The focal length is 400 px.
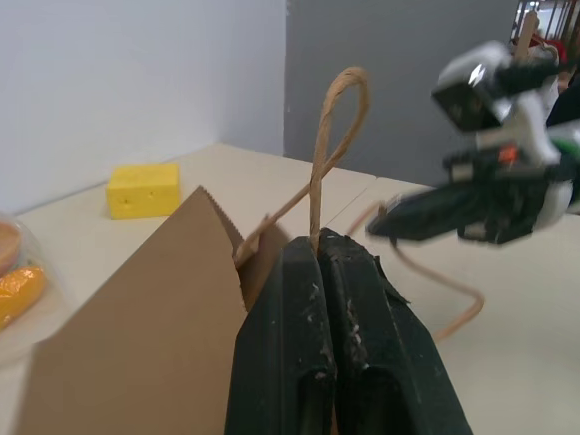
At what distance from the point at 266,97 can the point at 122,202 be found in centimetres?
56.8

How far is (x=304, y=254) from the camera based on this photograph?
0.078 m

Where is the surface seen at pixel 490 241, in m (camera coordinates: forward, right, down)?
(0.255, 0.130, 0.016)

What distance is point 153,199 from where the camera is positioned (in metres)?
0.546

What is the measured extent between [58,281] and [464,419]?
17.46 inches

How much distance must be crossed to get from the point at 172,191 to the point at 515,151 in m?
0.432

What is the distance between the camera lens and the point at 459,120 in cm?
24.4

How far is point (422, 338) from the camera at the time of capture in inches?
2.49

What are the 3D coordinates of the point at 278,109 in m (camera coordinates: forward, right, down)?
(1.061, -0.031, -0.290)

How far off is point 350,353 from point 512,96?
0.225 m

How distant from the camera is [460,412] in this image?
0.057 m

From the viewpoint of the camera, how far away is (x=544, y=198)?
9.05 inches

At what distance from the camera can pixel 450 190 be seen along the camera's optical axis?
23.3cm

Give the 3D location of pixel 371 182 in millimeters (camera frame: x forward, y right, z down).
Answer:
(660, 136, -58)

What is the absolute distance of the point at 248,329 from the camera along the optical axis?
66 millimetres

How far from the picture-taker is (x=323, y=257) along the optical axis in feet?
0.262
